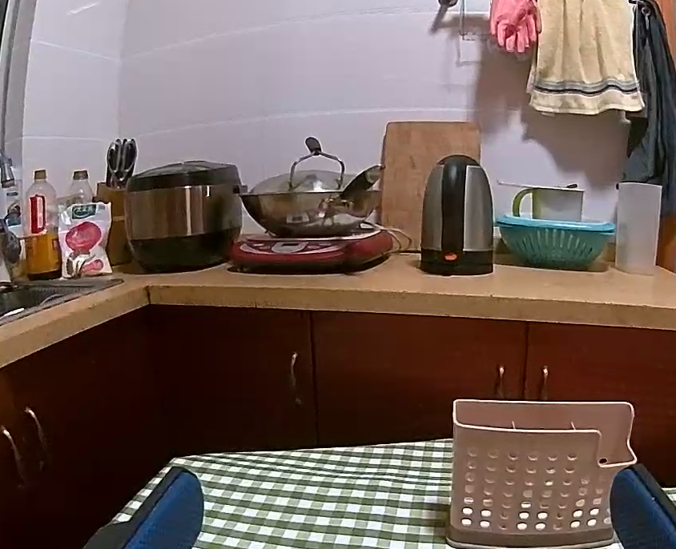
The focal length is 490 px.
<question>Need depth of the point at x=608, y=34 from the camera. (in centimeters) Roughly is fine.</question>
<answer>around 102 cm</answer>
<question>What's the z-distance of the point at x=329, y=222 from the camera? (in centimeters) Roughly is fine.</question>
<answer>around 103 cm</answer>
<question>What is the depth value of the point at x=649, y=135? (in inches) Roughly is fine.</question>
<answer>around 40 in</answer>
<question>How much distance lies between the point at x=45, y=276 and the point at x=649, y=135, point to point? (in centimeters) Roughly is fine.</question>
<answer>around 153 cm</answer>
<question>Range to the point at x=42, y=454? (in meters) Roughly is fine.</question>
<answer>around 0.65 m</answer>
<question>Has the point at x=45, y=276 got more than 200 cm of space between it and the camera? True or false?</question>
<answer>false</answer>
